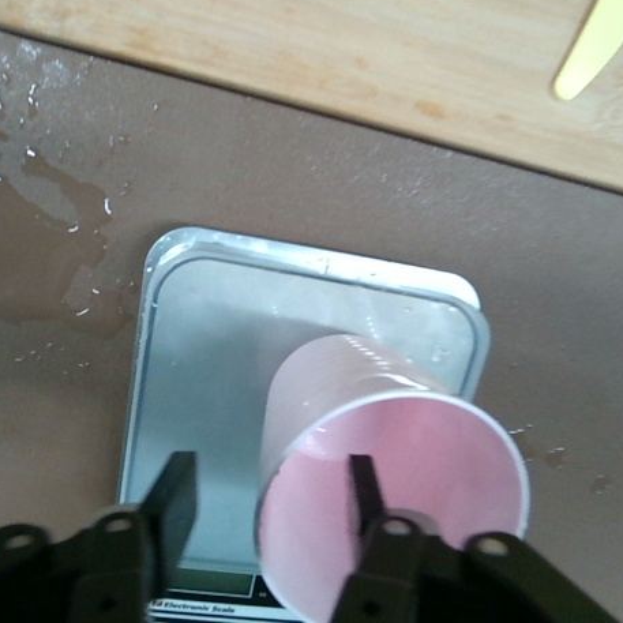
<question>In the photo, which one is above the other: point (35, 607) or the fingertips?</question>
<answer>The fingertips appear above point (35, 607) in the photo.</answer>
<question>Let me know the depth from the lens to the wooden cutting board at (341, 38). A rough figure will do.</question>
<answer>About 21cm from the camera.</answer>
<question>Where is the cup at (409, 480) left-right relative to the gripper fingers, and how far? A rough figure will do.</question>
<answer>5cm right or so.</answer>
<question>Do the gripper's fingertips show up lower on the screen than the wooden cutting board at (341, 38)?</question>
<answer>Yes.</answer>
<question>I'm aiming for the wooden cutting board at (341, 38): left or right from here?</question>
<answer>Right!</answer>
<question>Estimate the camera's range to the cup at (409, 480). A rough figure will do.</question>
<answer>About 20cm from the camera.</answer>
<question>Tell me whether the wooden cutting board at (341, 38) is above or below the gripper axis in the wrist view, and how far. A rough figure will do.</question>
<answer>Target offset 16cm up.</answer>
